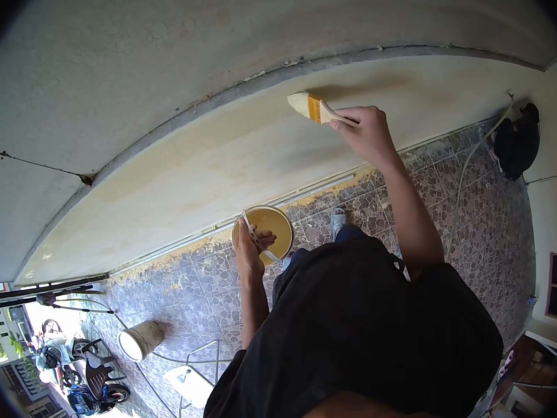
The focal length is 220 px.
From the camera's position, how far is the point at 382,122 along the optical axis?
0.298 metres

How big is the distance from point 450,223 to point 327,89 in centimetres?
156.3

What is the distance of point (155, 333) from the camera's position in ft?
4.830

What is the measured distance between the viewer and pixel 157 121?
13.54 inches

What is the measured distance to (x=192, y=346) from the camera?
1497mm

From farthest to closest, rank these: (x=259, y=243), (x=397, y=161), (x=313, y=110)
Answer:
(x=259, y=243) → (x=313, y=110) → (x=397, y=161)

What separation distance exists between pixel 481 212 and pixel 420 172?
72.4 cm

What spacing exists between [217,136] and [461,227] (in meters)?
1.810

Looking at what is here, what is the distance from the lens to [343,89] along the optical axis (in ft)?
1.286

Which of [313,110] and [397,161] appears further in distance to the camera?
[313,110]

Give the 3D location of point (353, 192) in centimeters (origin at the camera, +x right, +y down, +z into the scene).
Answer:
(51.9, -11.7, 142.9)

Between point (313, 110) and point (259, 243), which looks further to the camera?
point (259, 243)

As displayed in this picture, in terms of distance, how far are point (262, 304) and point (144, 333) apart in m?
1.671

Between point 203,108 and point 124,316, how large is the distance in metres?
2.355

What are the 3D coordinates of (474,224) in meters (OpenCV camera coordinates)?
(1.641, 0.130, 1.229)

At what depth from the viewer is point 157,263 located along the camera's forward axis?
1.590 m

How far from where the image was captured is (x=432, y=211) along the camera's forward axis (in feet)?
4.294

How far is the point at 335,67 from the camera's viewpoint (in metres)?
0.327

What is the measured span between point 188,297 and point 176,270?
0.244m

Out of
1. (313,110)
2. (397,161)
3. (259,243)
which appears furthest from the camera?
(259,243)

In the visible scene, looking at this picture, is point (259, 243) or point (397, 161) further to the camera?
point (259, 243)

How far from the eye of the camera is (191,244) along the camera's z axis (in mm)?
1571

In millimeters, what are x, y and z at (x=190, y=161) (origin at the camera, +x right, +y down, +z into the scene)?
(-216, -115, 485)
